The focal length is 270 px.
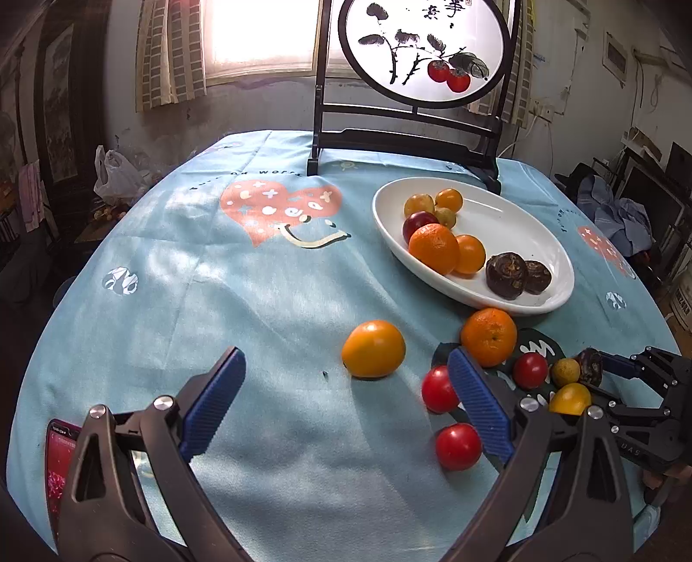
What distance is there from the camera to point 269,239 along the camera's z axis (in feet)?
0.865

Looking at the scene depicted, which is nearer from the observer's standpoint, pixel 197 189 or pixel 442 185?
pixel 197 189

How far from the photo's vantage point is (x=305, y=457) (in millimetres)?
133

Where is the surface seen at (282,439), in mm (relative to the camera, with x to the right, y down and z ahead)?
(-39, 97, 139)

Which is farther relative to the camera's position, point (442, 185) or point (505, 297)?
point (442, 185)

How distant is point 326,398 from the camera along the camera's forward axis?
0.530ft

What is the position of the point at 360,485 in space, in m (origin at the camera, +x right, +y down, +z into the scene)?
(0.009, 0.119, 0.122)

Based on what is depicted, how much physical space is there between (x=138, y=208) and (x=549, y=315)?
20.84 inches

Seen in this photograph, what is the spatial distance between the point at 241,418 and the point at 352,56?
525mm

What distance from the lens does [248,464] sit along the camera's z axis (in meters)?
0.123

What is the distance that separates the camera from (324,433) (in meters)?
0.144

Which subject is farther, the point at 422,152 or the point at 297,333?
the point at 422,152

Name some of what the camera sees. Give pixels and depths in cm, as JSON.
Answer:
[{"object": "white plate", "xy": [515, 225], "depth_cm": 32.9}, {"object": "orange-yellow fruit", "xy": [373, 350], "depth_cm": 16.0}, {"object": "bench", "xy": [181, 276], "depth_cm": 21.6}]

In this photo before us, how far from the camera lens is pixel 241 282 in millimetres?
221

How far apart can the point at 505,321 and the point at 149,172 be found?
1.358 metres

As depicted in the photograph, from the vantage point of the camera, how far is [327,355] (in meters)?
0.185

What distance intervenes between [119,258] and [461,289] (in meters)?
0.340

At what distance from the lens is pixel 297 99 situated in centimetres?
87.5
